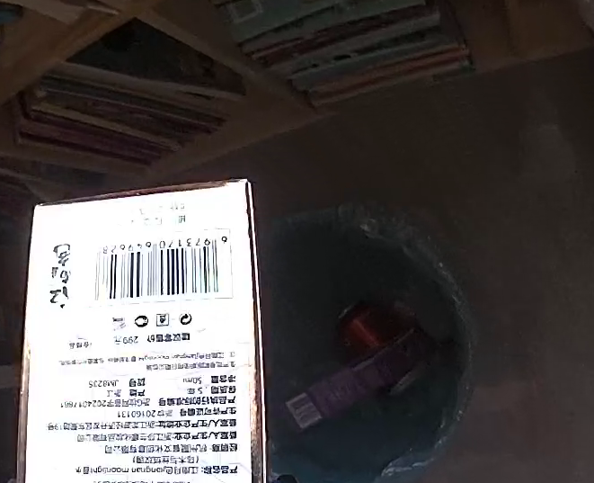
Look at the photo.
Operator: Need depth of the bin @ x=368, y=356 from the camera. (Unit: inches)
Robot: About 23.4 inches.
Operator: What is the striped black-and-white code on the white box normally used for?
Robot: Scanning to identify the product
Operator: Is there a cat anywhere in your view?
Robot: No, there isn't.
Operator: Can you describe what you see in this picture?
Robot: A brightly lit white box with a barcode and upside-down Chinese text is in front of a dark floor, with a lined bin holding a few items and shelves of books or papers behind it.
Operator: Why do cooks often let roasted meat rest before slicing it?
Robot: Resting helps the meat keep more of its juices when it is cut.
